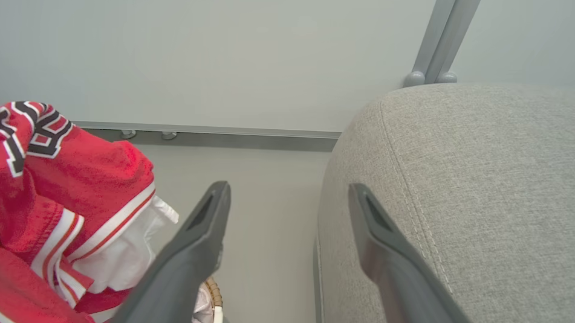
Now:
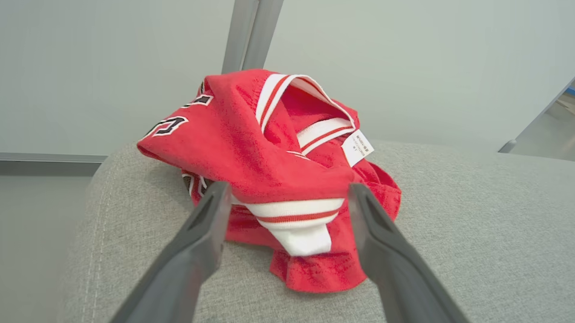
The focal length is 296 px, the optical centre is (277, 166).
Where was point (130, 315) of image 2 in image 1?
on the gripper
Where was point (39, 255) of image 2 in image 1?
[262, 210]
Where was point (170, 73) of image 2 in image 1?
[370, 50]
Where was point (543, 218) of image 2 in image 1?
out of view
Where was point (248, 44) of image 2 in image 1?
[451, 9]
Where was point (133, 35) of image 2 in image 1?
[343, 17]
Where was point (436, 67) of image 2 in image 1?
out of view
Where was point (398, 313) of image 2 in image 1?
on the gripper
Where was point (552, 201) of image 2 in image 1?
out of view
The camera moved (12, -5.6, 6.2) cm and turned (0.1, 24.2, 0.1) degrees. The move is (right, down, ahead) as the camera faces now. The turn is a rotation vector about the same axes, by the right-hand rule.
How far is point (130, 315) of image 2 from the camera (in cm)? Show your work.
Match in image 1: it moves with the camera, so can't triangulate
Estimated depth ≈ 5.9 cm
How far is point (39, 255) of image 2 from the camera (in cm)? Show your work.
Match in image 1: (262, 210)
Lens distortion: too large to triangulate
Estimated depth ≈ 48.6 cm
